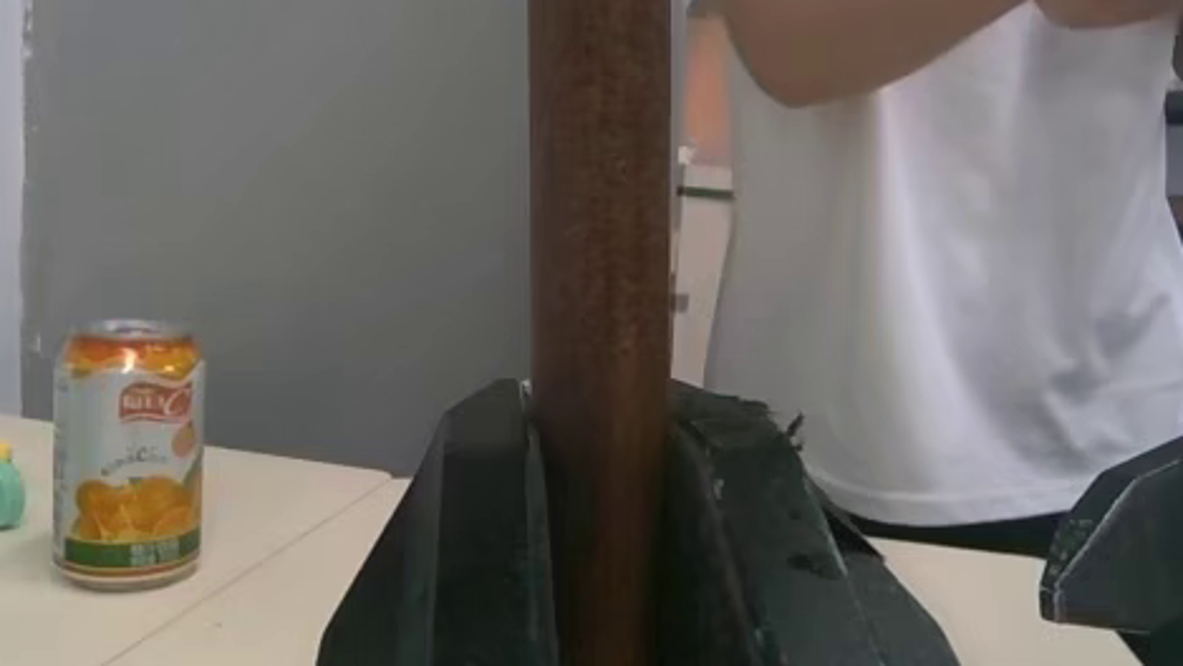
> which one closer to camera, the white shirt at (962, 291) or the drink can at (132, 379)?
drink can
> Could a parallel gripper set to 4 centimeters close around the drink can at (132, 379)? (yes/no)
no
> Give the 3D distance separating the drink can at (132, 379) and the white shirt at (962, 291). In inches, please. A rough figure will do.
19
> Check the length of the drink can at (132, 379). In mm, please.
115
